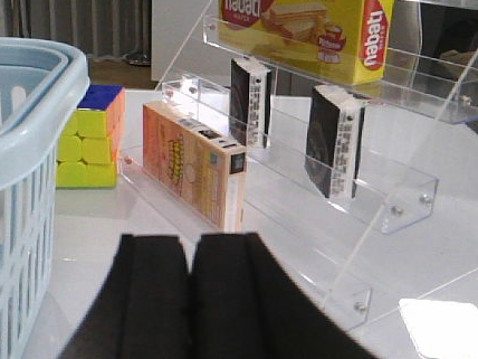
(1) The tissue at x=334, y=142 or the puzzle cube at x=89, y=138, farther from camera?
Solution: puzzle cube
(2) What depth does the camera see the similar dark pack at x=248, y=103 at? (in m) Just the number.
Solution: 0.489
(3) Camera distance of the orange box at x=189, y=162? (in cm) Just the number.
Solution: 52.2
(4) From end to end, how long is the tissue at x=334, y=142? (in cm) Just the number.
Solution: 8.3
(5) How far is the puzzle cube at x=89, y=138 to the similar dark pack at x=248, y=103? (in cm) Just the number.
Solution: 17.2
